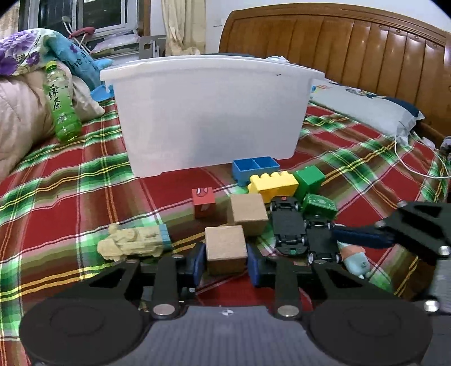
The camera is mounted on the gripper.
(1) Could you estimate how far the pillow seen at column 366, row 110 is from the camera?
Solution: Looks like 49.0 cm.
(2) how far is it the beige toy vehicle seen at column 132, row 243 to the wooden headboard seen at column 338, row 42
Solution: It's about 115.3 cm.
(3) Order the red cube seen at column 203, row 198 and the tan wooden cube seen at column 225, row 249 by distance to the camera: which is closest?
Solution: Going with the tan wooden cube.
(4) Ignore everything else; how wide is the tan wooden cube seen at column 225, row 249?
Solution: roughly 2.6 cm
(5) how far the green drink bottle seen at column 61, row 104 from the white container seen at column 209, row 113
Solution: Somewhere around 36.1 cm.
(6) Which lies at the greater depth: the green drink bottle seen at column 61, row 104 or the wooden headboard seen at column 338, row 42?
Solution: The wooden headboard, by depth.
